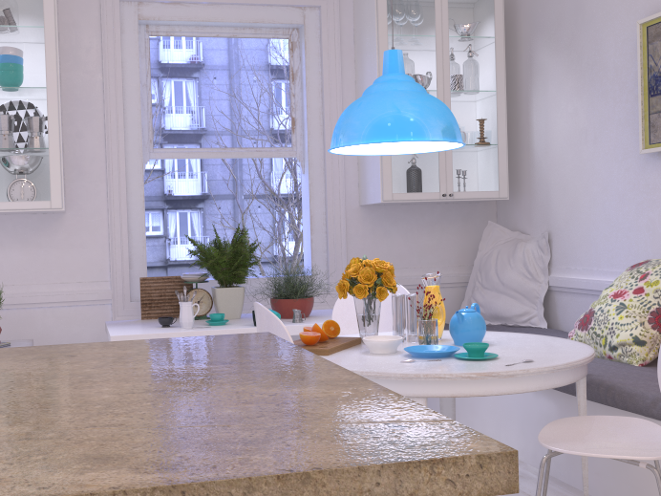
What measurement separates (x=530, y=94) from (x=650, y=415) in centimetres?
263

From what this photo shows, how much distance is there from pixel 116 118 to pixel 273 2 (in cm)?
120

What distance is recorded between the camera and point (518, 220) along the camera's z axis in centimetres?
537

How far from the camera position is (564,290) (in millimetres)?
4890

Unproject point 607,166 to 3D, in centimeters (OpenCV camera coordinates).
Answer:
(143, -42, 449)

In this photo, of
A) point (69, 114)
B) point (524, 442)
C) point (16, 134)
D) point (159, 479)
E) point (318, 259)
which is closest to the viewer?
point (159, 479)

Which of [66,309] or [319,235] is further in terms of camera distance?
[319,235]

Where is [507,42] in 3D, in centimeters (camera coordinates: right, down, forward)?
(111, -129, 542)

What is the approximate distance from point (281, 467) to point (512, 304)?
438 centimetres

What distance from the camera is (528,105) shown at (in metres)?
5.21

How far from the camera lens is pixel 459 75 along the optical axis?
16.8 ft

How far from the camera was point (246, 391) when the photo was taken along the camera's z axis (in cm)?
126

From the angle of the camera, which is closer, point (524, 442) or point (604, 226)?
point (524, 442)

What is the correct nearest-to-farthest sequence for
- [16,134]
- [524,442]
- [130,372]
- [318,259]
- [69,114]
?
[130,372] → [524,442] → [16,134] → [69,114] → [318,259]

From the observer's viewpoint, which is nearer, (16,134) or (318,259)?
(16,134)

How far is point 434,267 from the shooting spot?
5.51 m

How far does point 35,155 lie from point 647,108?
306 cm

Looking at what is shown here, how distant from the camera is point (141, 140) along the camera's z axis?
4987 mm

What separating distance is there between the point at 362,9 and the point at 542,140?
1.33m

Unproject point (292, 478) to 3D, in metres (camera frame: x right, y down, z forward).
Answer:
(-0.04, 0.22, 0.83)

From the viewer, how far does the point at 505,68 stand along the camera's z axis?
5454 mm

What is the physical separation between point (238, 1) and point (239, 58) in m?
0.35

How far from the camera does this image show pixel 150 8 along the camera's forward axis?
4995mm
